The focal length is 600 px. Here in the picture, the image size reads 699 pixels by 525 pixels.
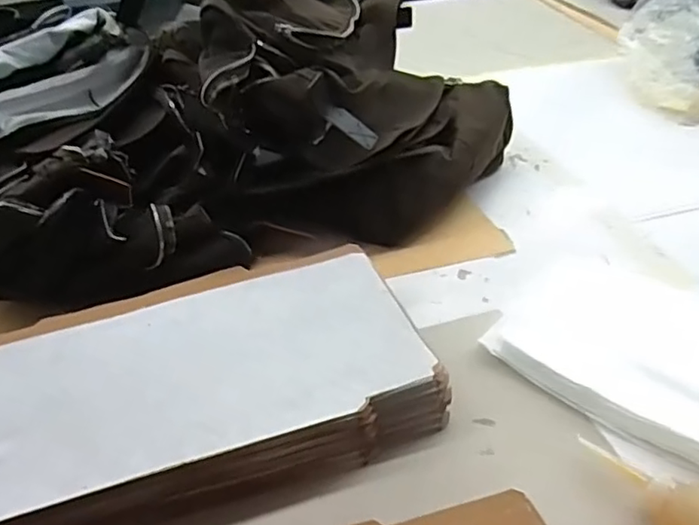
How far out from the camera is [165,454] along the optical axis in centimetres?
41.0

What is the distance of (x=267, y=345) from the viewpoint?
499 millimetres

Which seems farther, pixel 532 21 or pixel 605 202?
pixel 532 21

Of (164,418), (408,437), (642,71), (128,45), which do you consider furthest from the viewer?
(642,71)

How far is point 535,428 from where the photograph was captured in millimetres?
509

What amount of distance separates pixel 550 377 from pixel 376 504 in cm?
18.8

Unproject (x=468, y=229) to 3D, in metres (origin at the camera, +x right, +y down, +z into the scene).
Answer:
(0.131, -0.035, 0.715)

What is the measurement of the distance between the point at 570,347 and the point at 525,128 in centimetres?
39.9

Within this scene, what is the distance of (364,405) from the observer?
45.9 cm

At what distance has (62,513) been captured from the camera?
0.386m

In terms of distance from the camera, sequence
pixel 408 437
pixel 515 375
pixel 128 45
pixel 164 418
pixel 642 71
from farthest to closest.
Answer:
pixel 642 71, pixel 128 45, pixel 515 375, pixel 408 437, pixel 164 418

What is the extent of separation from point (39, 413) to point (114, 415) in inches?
2.29

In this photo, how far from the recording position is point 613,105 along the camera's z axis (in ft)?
3.099

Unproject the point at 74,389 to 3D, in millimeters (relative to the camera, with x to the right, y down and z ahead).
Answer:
(-216, 100, 443)

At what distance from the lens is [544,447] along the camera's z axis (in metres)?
0.496

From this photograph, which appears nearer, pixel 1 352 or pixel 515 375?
pixel 1 352

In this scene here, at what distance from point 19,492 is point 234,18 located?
0.475 meters

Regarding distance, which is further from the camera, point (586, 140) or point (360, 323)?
point (586, 140)

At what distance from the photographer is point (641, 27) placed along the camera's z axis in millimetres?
989

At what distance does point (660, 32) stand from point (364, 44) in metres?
0.497

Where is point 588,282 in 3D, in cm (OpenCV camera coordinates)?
(24.0, 2.4, 65.4)

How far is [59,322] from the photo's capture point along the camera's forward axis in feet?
1.665

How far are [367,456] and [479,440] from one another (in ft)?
0.310
